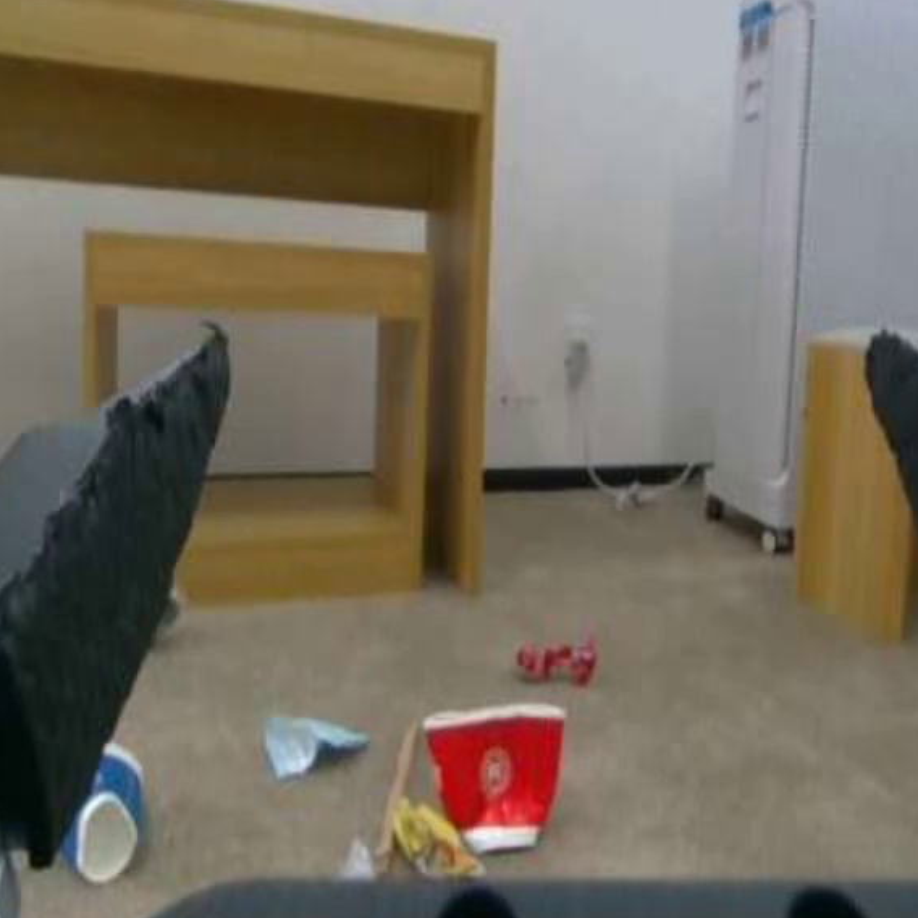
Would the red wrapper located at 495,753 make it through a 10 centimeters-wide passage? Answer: no
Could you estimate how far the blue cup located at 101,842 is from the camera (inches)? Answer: Roughly 29.6 inches from the viewpoint.
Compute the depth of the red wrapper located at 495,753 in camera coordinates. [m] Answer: Its depth is about 0.850 meters.
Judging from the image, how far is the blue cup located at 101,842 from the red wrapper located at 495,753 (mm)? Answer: Looks like 400 millimeters.
